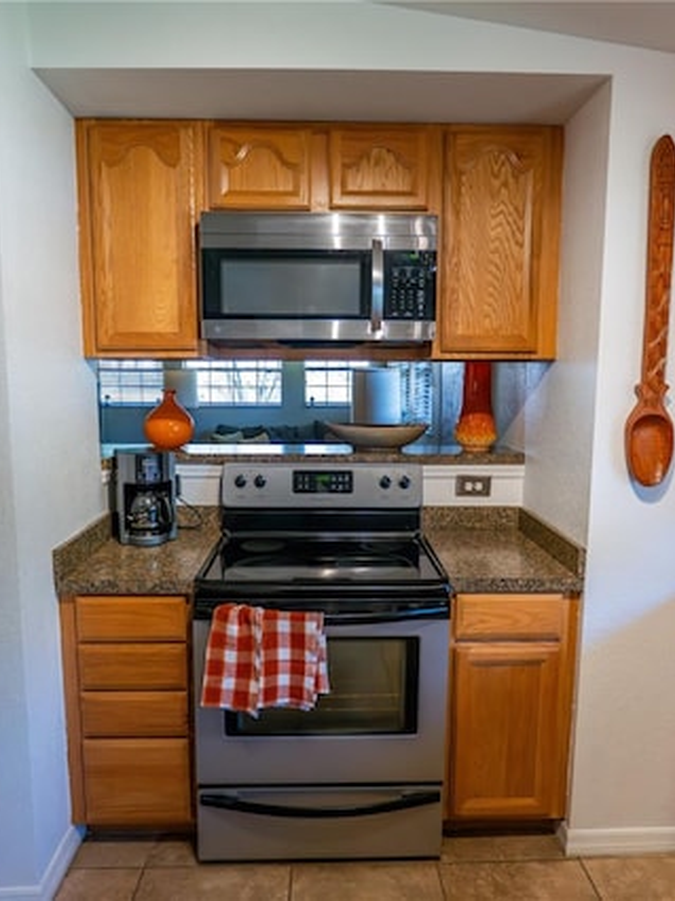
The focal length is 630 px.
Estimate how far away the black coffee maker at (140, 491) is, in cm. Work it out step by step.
Endpoints: (145, 448), (145, 547)
Real span ≈ 33.0 cm
Apparent span = 547 - 448 = 99 px
Depth = focal length · real span / apparent span = 630 · 33.0 / 99 = 210.0 cm
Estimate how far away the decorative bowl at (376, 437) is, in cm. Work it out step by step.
Endpoints: (326, 428), (427, 429)
Real span ≈ 38.3 cm
Apparent span = √((427 - 326)² + (429 - 428)²) = 101 px
Depth = focal length · real span / apparent span = 630 · 38.3 / 101 = 238.9 cm
